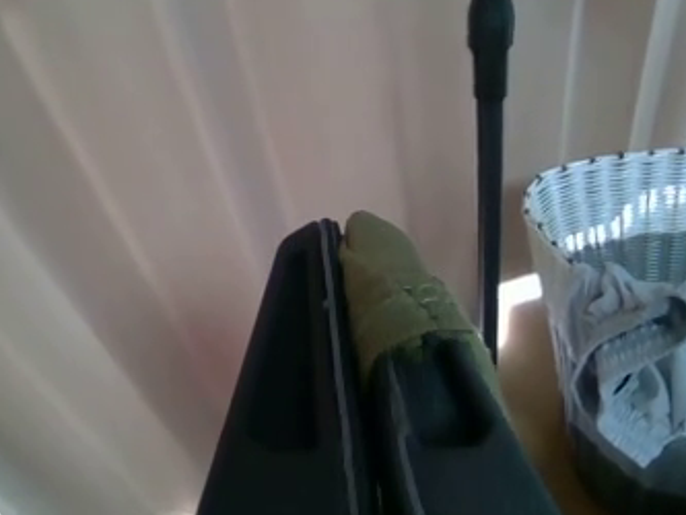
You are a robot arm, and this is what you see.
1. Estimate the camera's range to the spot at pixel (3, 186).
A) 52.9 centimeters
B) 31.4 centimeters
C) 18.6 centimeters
A
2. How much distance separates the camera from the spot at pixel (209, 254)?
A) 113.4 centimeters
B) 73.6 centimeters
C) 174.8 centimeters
B
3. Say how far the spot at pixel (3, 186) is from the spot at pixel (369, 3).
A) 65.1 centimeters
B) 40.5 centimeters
B
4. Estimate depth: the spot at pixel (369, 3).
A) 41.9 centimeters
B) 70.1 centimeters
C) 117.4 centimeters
B
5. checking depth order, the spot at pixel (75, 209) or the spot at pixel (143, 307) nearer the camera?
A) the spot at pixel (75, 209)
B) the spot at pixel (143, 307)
A
